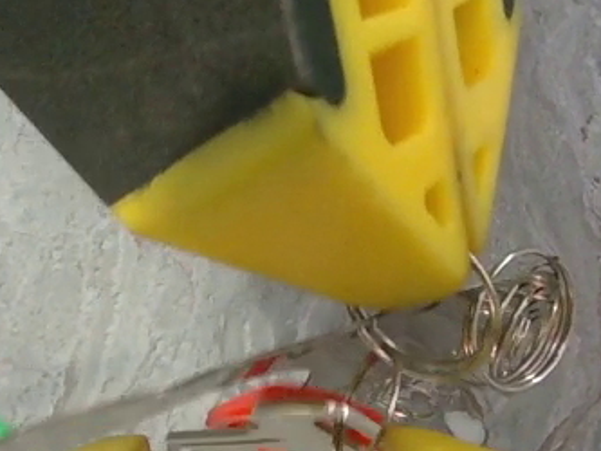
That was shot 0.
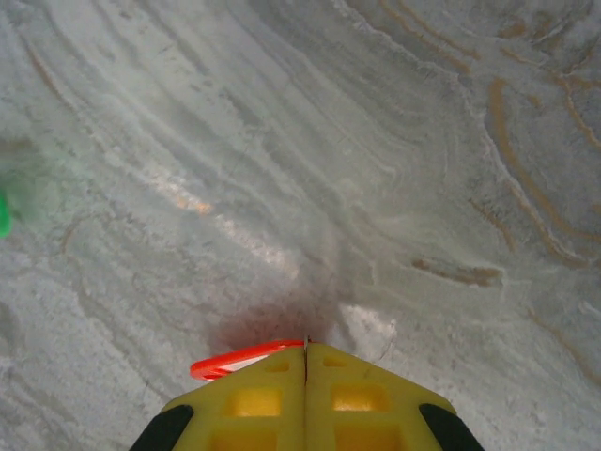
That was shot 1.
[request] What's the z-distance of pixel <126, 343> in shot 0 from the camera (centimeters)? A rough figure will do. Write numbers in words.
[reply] twenty-eight centimetres
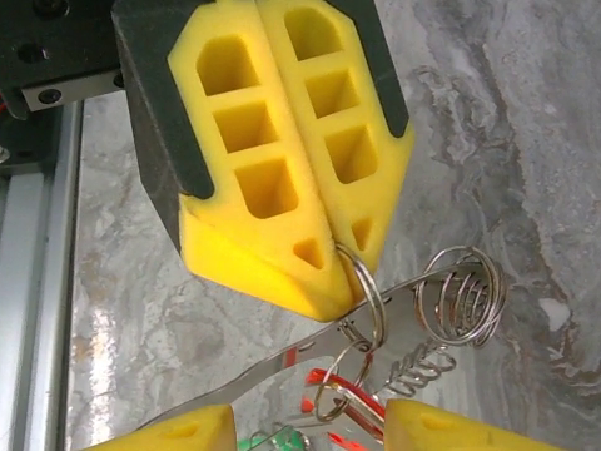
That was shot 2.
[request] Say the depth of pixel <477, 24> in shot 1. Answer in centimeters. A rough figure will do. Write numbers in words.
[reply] eight centimetres
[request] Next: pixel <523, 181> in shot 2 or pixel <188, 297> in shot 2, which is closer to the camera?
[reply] pixel <188, 297> in shot 2
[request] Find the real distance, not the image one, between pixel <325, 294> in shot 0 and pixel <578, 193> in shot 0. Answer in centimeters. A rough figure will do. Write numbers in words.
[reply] thirty-five centimetres
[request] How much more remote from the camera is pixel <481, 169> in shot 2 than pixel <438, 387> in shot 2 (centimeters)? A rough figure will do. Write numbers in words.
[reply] eight centimetres
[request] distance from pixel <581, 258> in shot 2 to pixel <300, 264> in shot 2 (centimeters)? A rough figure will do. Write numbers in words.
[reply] thirty centimetres
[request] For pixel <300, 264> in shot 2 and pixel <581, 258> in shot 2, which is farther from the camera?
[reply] pixel <581, 258> in shot 2
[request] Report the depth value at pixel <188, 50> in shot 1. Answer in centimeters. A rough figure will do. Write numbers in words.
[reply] ten centimetres
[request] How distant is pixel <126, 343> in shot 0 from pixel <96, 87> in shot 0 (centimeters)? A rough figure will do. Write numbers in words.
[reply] twenty-two centimetres
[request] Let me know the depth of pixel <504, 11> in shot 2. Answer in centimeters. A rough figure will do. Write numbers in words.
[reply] forty-six centimetres
